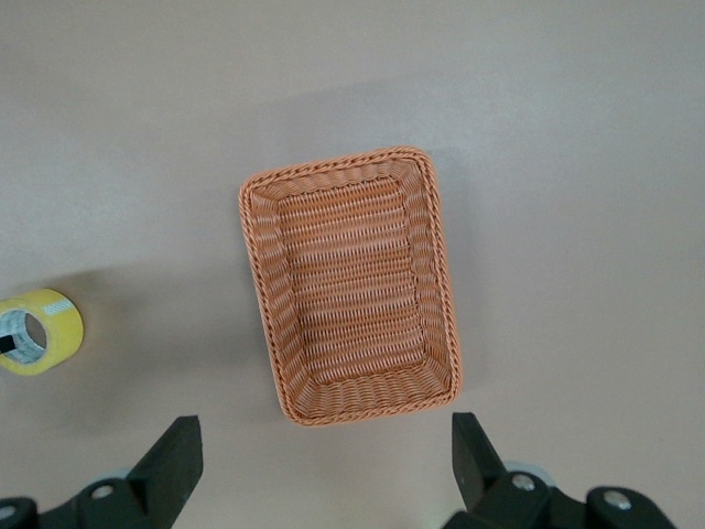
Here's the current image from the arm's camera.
Please report the distance between the lens and point 179,131.
a: 26.4 centimetres
b: 57.5 centimetres
b
Please estimate how far point 149,195 lies from point 179,131.
a: 21.4 centimetres
b: 9.8 centimetres
c: 4.5 centimetres
b
Distance, point 101,406 to point 112,117?
a: 70.8 centimetres
b: 42.4 centimetres
b
Report the point-to-point distance between point 611,170 and point 553,274.
a: 11.1 centimetres
b: 15.9 centimetres
b
How far away does point 553,274 sit from the point where this was shot?
a: 59.4 centimetres
b: 28.3 centimetres
a
